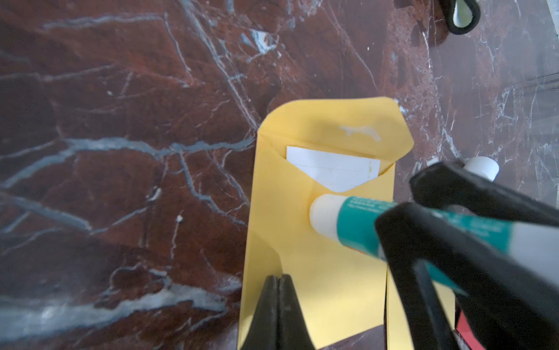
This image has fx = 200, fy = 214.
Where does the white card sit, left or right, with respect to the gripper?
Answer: right
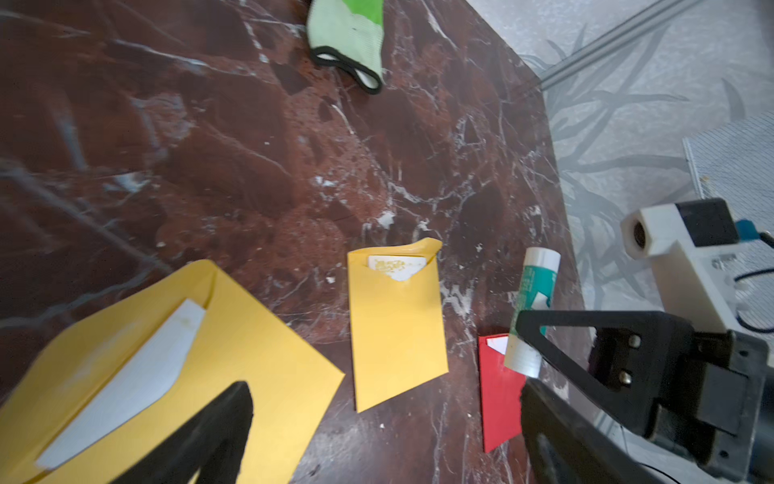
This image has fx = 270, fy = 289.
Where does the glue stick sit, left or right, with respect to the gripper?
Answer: right
